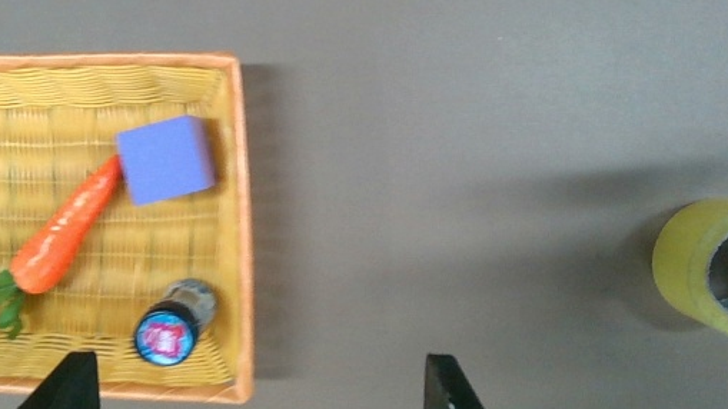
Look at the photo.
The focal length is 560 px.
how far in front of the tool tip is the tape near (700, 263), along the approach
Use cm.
26.1 cm.
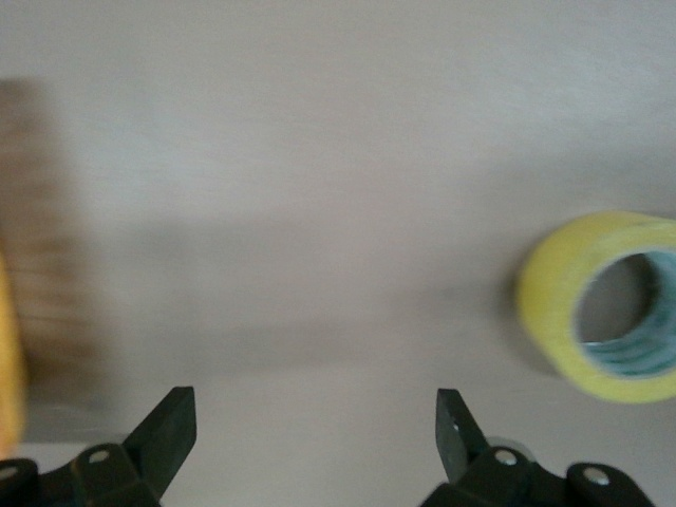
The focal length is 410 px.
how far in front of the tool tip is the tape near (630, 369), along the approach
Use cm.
8.3 cm.
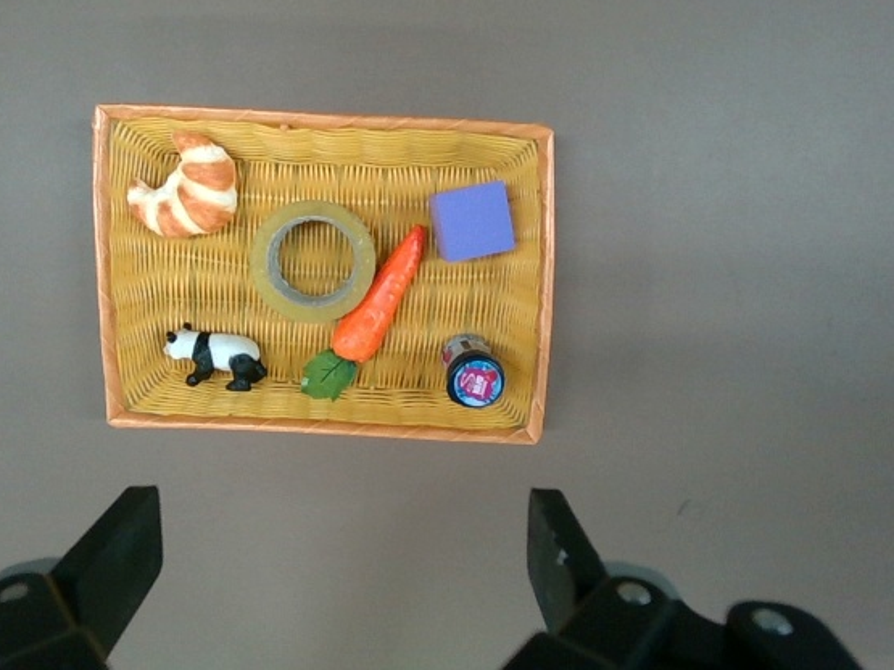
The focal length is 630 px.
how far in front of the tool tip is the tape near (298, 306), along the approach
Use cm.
39.8 cm.
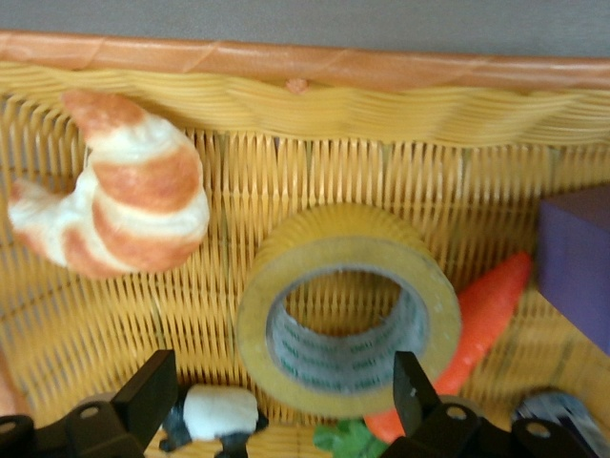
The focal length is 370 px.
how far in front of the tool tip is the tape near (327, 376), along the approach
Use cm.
4.6 cm.
